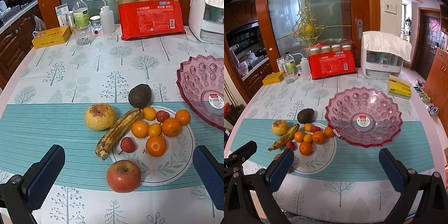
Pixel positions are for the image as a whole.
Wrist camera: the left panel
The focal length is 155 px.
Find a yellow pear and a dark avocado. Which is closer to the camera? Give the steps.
Yellow pear: pixel (99, 116), depth ≈ 33.1 cm
Dark avocado: pixel (140, 95), depth ≈ 37.2 cm
Compare the depths: 33.1 < 37.2
Closer to the camera: yellow pear
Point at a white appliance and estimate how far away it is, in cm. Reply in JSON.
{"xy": [218, 15], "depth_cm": 48.8}
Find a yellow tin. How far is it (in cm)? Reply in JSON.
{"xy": [51, 37], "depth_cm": 61.6}
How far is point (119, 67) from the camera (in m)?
0.51
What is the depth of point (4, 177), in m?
0.29
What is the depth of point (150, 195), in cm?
27.7
